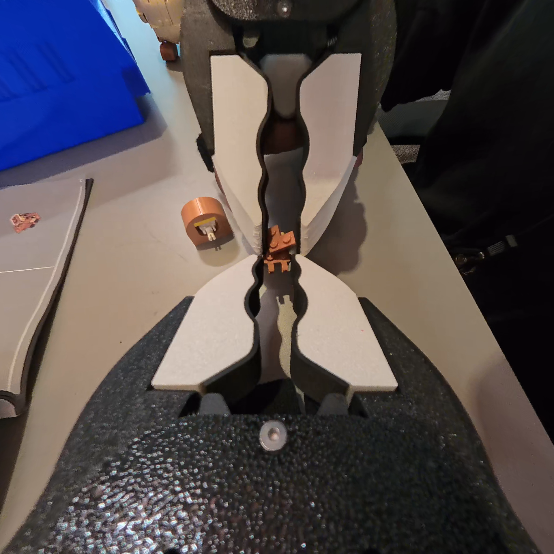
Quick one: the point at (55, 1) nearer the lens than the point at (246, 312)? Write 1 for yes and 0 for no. 0
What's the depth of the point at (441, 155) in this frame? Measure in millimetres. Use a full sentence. The point at (441, 155) has a depth from the camera of 227 millimetres.
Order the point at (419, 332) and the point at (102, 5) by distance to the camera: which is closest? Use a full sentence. Checking the point at (419, 332) against the point at (102, 5), the one with less depth is the point at (419, 332).
